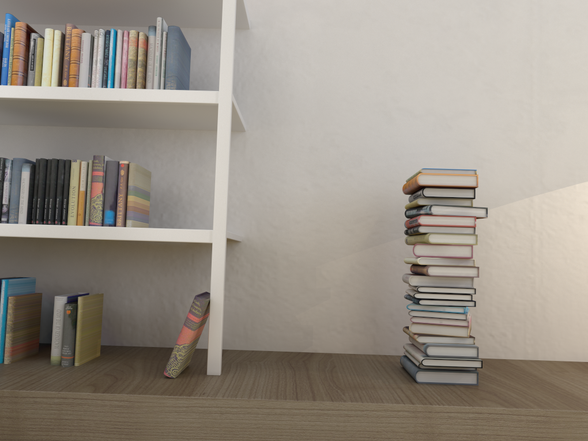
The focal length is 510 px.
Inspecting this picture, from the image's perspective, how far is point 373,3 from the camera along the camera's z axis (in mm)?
2191

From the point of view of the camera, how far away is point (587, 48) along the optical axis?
2.17 m

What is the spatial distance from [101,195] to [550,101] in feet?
6.01

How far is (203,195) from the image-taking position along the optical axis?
7.03 ft

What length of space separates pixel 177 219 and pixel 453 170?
1.12 meters

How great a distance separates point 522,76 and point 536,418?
4.66 feet

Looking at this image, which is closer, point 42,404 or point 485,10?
point 42,404

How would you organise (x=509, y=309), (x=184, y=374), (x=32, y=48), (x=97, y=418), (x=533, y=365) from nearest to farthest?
(x=97, y=418) < (x=184, y=374) < (x=32, y=48) < (x=533, y=365) < (x=509, y=309)

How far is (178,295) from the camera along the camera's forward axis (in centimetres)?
211

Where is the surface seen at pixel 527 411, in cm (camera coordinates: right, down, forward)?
(63, 51, 137)

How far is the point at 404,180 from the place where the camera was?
7.00 feet

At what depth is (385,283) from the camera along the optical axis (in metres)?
2.11

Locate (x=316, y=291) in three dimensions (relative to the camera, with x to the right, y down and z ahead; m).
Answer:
(0.09, 0.29, 2.11)

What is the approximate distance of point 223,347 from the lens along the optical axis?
82.5 inches

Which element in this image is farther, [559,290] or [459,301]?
[559,290]

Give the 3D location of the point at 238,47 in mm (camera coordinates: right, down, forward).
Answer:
(-238, -739, 2184)

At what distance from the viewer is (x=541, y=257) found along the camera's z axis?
2.10 m

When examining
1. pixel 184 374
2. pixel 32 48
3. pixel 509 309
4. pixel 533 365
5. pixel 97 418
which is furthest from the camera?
pixel 509 309

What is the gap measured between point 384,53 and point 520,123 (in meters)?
0.64

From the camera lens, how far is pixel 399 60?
2.17 metres

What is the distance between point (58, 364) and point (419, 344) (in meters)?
1.21

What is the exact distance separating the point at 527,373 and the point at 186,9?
188cm
